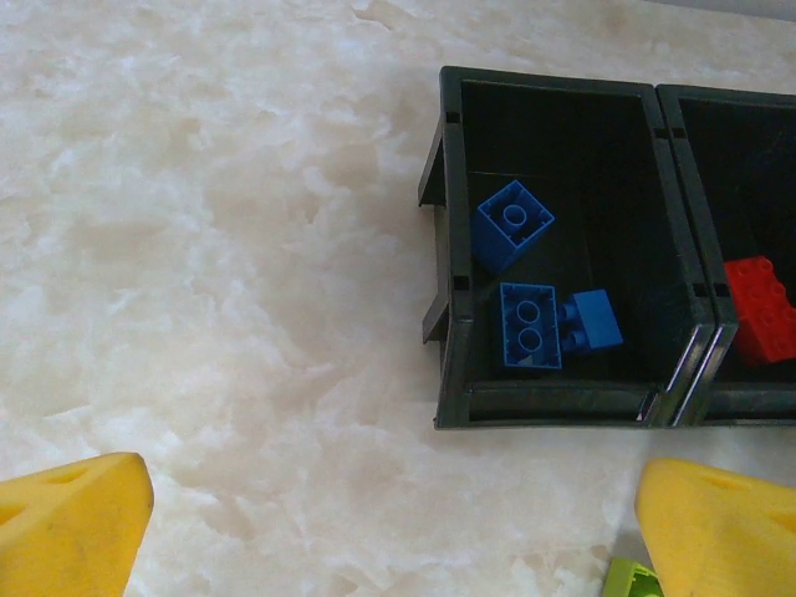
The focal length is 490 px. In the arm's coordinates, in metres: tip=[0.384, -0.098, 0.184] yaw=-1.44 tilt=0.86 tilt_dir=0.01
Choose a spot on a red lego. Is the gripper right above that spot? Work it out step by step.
Red lego: pixel (766, 314)
Going straight down, the gripper lands at: (343, 498)
Error right in the picture ≈ 0.242 m
Error up in the picture ≈ 0.102 m
Picture right, in the arm's axes = (cos(yaw), sin(yaw)) = (cos(-1.44), sin(-1.44)) = (0.130, -0.991)
Picture up, in the arm's axes = (-sin(yaw), cos(yaw)) = (0.991, 0.130)
Move = error right × picture right + error up × picture up = 0.242 × (0.130, -0.991) + 0.102 × (0.991, 0.130) = (0.133, -0.227) m
Target = tip + move = (0.384, -0.098) + (0.133, -0.227) = (0.517, -0.325) m
Distance to move = √(0.133² + (-0.227)²) = 0.263 m
Lined up (within 0.02 m)? 0.263 ≥ 0.02, so no
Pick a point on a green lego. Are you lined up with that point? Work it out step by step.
Green lego: pixel (628, 578)
Going straight down, the gripper lands at: (343, 498)
Error right in the picture ≈ 0.135 m
Error up in the picture ≈ -0.036 m
Picture right, in the arm's axes = (cos(yaw), sin(yaw)) = (cos(-1.44), sin(-1.44)) = (0.130, -0.991)
Picture up, in the arm's axes = (-sin(yaw), cos(yaw)) = (0.991, 0.130)
Move = error right × picture right + error up × picture up = 0.135 × (0.130, -0.991) + (-0.036) × (0.991, 0.130) = (-0.018, -0.138) m
Target = tip + move = (0.384, -0.098) + (-0.018, -0.138) = (0.366, -0.236) m
Distance to move = √((-0.018)² + (-0.138)²) = 0.139 m
Lined up (within 0.02 m)? 0.139 ≥ 0.02, so no
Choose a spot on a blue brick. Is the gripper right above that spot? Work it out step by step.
Blue brick: pixel (587, 320)
Going straight down, the gripper lands at: (343, 498)
Error right in the picture ≈ 0.124 m
Error up in the picture ≈ 0.089 m
Picture right, in the arm's axes = (cos(yaw), sin(yaw)) = (cos(-1.44), sin(-1.44)) = (0.130, -0.991)
Picture up, in the arm's axes = (-sin(yaw), cos(yaw)) = (0.991, 0.130)
Move = error right × picture right + error up × picture up = 0.124 × (0.130, -0.991) + 0.089 × (0.991, 0.130) = (0.104, -0.111) m
Target = tip + move = (0.384, -0.098) + (0.104, -0.111) = (0.488, -0.209) m
Distance to move = √(0.104² + (-0.111)²) = 0.152 m
Lined up (within 0.02 m)? 0.152 ≥ 0.02, so no
